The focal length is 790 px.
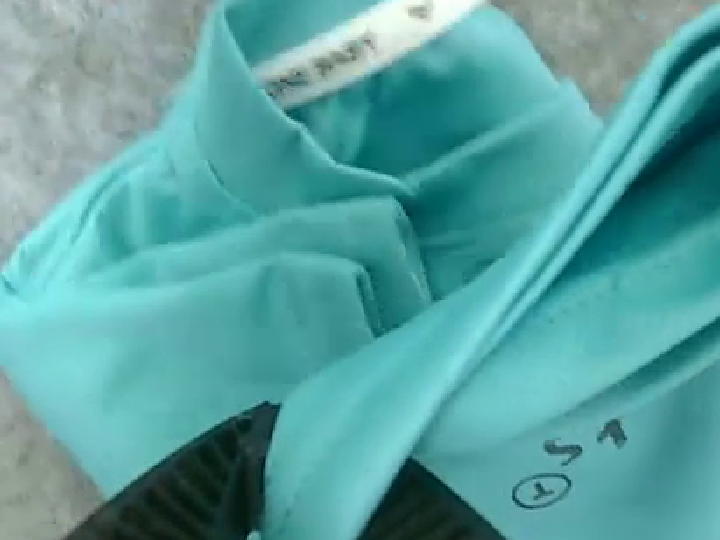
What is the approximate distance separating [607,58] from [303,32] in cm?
7.4

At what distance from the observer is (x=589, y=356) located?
12.0 cm

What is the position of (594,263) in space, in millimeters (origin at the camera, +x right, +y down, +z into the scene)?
(36, -1, 123)

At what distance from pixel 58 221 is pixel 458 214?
8.2cm

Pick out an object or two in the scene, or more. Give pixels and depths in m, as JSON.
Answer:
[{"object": "teal shirt", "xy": [302, 281], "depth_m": 0.157}]

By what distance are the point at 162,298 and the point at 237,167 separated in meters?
0.031

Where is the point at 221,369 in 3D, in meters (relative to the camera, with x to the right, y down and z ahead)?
(-0.028, 0.020, 0.157)

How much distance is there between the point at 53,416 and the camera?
157mm

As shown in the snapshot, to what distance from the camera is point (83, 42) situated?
16.8 centimetres

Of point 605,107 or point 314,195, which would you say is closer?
point 314,195

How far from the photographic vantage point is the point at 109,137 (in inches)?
6.71

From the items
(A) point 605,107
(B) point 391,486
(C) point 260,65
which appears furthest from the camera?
(A) point 605,107

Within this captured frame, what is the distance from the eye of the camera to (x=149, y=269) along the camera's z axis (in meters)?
0.162

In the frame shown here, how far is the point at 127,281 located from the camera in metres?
0.162

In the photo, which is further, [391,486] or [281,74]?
[281,74]

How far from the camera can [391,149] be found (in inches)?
6.45

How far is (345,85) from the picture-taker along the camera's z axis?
0.160m
